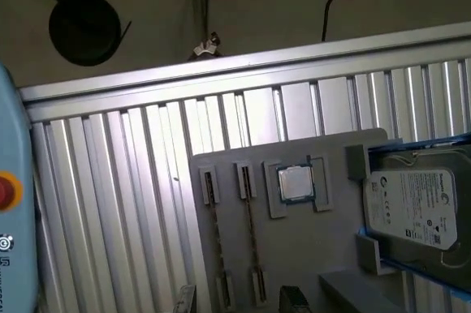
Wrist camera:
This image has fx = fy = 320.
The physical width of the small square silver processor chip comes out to 3.4 cm.
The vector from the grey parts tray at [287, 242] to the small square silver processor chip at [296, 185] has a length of 6.2 cm.
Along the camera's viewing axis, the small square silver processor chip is 31.9 cm out.
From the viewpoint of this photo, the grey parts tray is 33.4 cm away.
